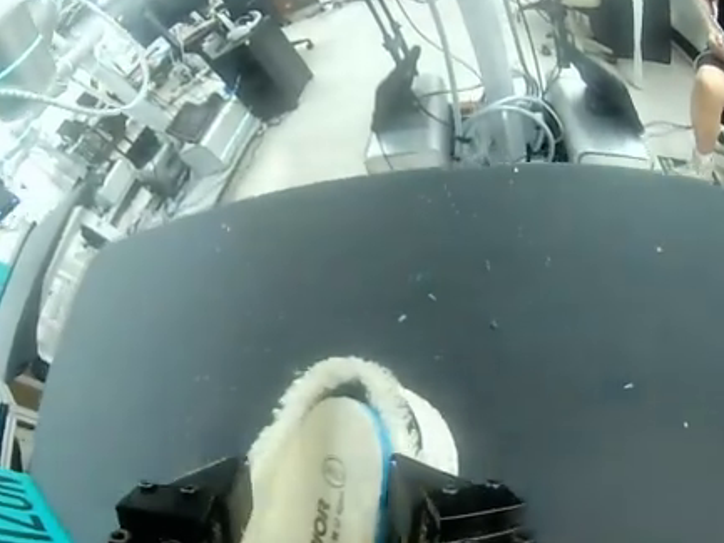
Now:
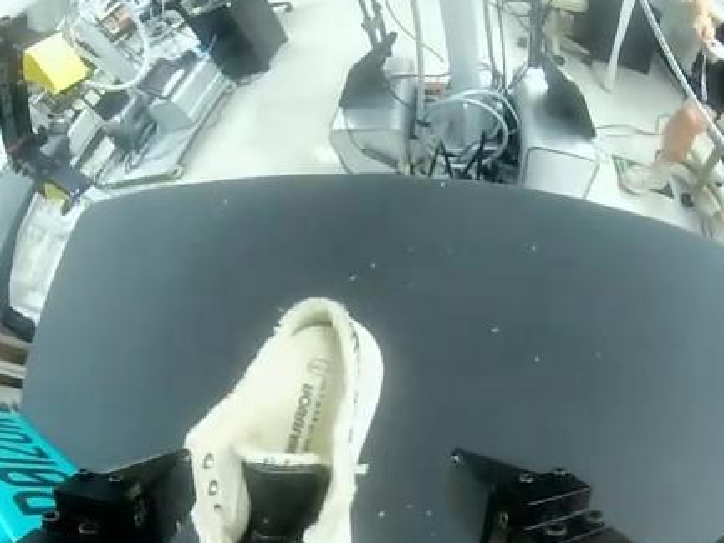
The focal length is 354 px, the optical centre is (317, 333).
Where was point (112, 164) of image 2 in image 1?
[149, 213]
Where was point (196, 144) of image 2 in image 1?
[231, 188]
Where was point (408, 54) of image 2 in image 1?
[436, 70]
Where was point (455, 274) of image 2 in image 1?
[557, 299]
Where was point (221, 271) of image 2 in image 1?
[221, 318]
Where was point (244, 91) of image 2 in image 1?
[276, 131]
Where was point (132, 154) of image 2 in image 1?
[168, 202]
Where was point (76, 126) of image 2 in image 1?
[111, 176]
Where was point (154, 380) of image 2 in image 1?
[145, 459]
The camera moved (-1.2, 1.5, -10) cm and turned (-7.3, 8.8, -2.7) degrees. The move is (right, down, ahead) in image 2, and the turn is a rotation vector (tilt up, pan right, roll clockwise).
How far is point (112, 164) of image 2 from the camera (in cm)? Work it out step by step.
In image 1: (149, 213)
Lens distortion: too large to triangulate
Estimated depth ≈ 180.2 cm
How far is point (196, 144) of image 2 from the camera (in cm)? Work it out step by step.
In image 1: (231, 188)
Lens distortion: too large to triangulate
Estimated depth ≈ 161.9 cm
